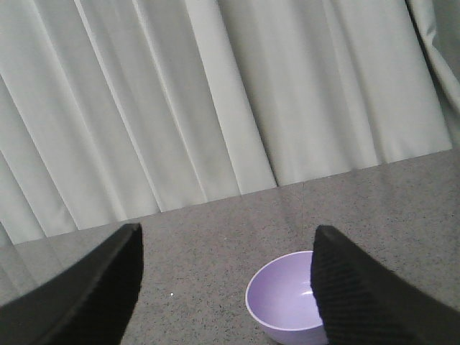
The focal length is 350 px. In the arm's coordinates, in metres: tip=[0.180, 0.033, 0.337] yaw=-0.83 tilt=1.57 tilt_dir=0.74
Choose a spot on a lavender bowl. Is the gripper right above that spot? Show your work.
Lavender bowl: pixel (280, 298)
Going straight down, the gripper lands: below the image
Gap right in the image ≈ -0.004 m
Gap up in the image ≈ 0.264 m
Image right, in the arm's axes = (cos(yaw), sin(yaw)) = (cos(-0.83), sin(-0.83)) = (0.675, -0.738)
Image up, in the arm's axes = (-sin(yaw), cos(yaw)) = (0.738, 0.675)
Move = gap right × image right + gap up × image up = -0.004 × (0.675, -0.738) + 0.264 × (0.738, 0.675) = (0.192, 0.181) m
New position = tip + move = (0.180, 0.033) + (0.192, 0.181) = (0.372, 0.214) m
Length of the move = √(0.192² + 0.181²) = 0.264 m
Lined up (within 0.02 m)? 0.264 ≥ 0.02, so no
